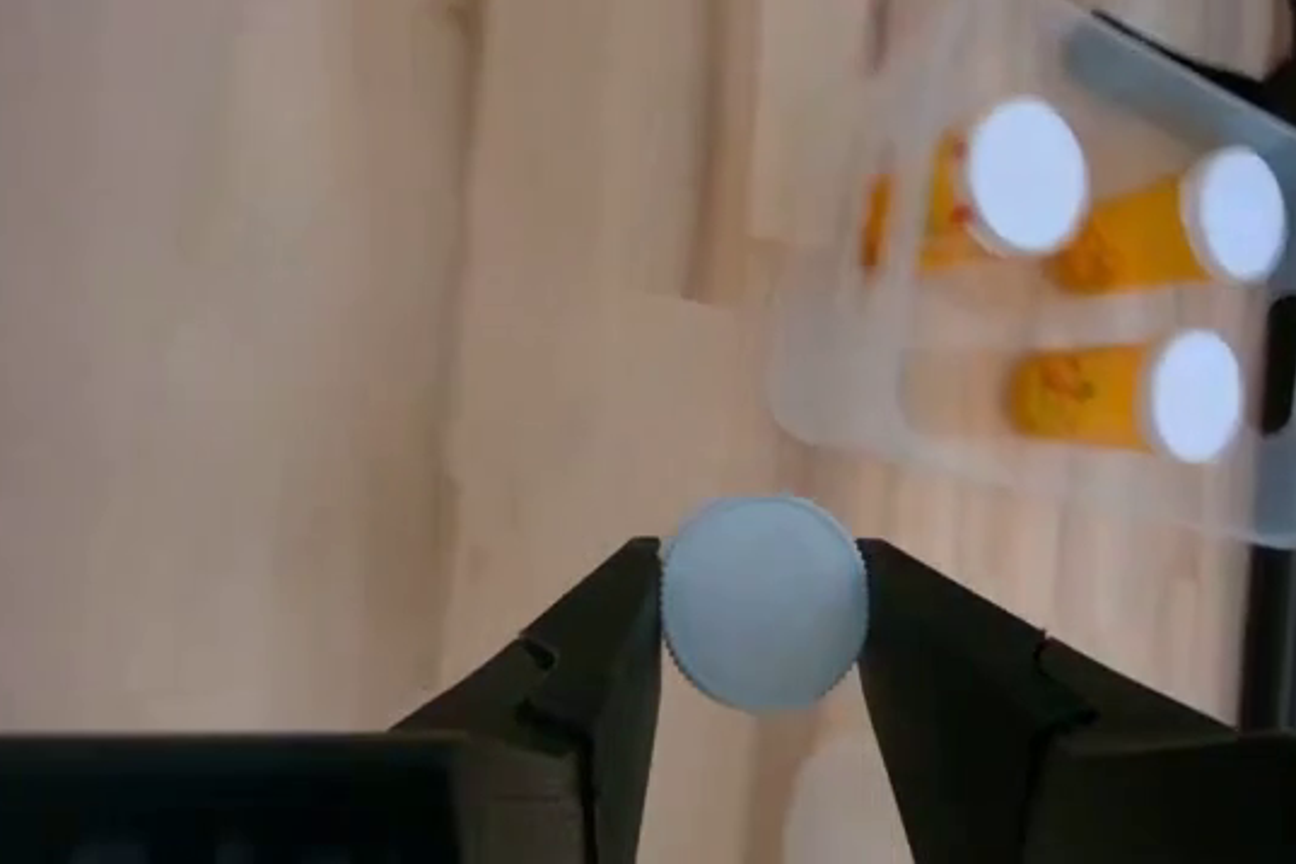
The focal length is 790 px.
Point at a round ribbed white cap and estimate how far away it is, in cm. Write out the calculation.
Location: (1193, 384)
Edge pixels: (1193, 331), (1193, 462)
Size in pixels = 462 - 331 = 131 px
Actual size: about 4.4 cm
Distance = focal length * actual size / size in pixels = 790 * 4.4 / 131 = 26.5 cm
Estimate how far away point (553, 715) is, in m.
0.060
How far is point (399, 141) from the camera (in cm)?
23.0
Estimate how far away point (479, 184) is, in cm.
24.0
